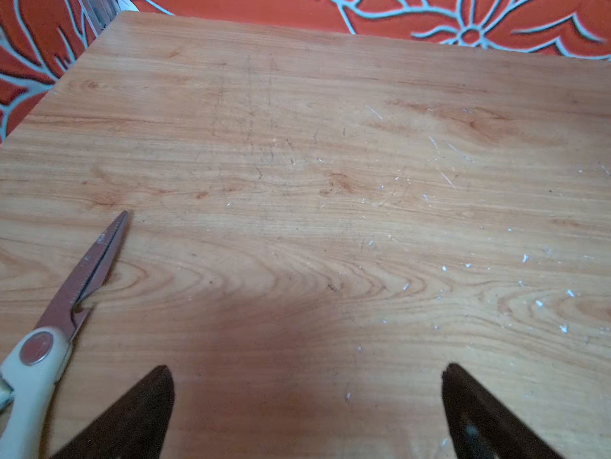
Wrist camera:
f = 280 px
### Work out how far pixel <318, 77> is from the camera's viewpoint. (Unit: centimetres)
Approx. 30.8 centimeters

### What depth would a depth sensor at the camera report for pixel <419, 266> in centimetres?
Approx. 19.8 centimeters

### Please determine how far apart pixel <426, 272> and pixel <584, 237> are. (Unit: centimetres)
Approx. 13.9 centimeters

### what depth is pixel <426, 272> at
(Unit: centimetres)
Approx. 19.6 centimeters

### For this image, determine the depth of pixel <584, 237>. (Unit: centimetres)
Approx. 21.9 centimeters

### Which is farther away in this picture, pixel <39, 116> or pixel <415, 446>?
Pixel <39, 116>

